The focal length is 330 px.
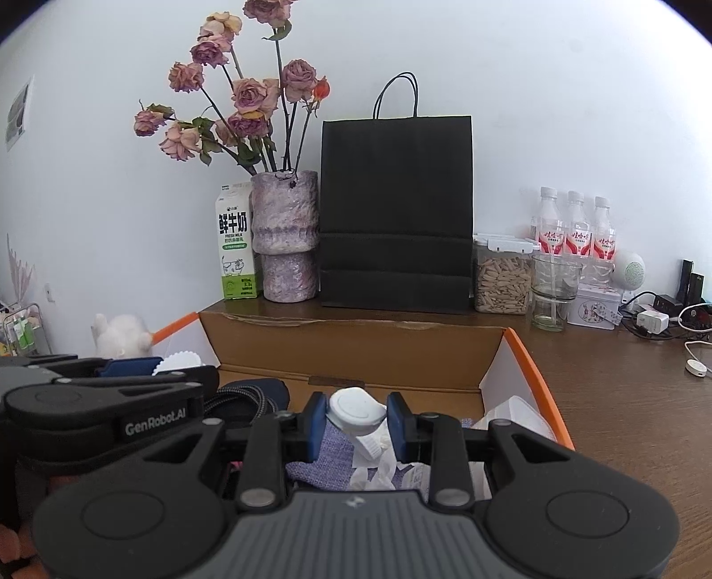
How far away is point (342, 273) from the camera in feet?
1.84

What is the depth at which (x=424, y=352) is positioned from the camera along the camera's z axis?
30.6cm

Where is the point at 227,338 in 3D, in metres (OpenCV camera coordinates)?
(-0.142, 0.018, 0.346)

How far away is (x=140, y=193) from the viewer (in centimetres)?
72.8

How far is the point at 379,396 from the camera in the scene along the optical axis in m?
0.31

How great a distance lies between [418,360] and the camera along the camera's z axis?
309 mm

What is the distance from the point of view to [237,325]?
1.110ft

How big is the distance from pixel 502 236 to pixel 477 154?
0.16m

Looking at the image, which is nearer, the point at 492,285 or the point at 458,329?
the point at 458,329

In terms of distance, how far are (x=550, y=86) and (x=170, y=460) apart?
759mm

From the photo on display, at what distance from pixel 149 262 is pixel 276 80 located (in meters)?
0.64

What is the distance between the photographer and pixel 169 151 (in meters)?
0.43

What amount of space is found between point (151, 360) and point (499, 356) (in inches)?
10.99

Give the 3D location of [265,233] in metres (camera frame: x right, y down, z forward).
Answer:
(-0.161, -0.156, 0.559)

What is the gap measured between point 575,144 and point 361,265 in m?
0.50

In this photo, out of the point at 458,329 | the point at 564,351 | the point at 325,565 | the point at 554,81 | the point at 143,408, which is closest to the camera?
the point at 325,565

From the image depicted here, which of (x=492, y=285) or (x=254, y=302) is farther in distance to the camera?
(x=254, y=302)

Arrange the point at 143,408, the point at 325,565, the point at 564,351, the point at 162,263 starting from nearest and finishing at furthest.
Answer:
the point at 325,565 < the point at 143,408 < the point at 564,351 < the point at 162,263

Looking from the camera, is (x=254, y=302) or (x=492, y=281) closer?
(x=492, y=281)

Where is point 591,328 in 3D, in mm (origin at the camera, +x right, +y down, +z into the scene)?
(399, 11, 461)

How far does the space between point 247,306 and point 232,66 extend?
0.57 metres

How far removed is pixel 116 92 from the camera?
2.070 feet

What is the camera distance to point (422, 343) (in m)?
0.30
